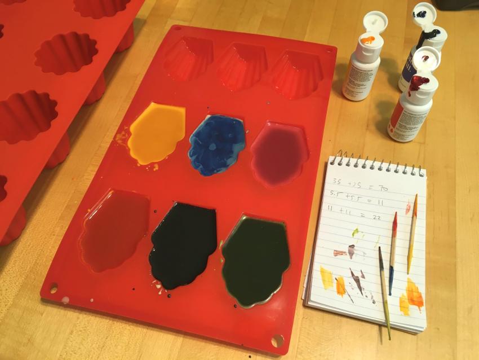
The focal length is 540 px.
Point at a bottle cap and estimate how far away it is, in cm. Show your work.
Location: (371, 37)
Endpoints: (364, 62), (378, 11)
Apparent size = √((378 - 364)² + (62 - 11)²) = 53 px
Physical size ≈ 4.1 cm
Distance = focal length · physical size / apparent size = 540 · 4.1 / 53 = 41.8 cm
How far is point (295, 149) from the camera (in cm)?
43.4
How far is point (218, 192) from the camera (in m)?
0.414
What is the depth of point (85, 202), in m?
0.414
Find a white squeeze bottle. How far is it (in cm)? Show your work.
Location: (416, 97)
Endpoints: (400, 141), (433, 47)
Apparent size = √((433 - 400)² + (141 - 47)²) = 100 px
Physical size ≈ 7.5 cm
Distance = focal length · physical size / apparent size = 540 · 7.5 / 100 = 40.5 cm
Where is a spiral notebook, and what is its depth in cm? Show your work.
Location: (361, 240)
Endpoints: (366, 159), (369, 320)
Apparent size = √((369 - 366)² + (320 - 159)²) = 161 px
Physical size ≈ 11.8 cm
Distance = focal length · physical size / apparent size = 540 · 11.8 / 161 = 39.6 cm
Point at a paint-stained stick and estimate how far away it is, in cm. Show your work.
Location: (384, 293)
Endpoints: (379, 247), (389, 338)
Apparent size = √((389 - 379)² + (338 - 247)²) = 92 px
Physical size ≈ 6.4 cm
Distance = focal length · physical size / apparent size = 540 · 6.4 / 92 = 37.6 cm
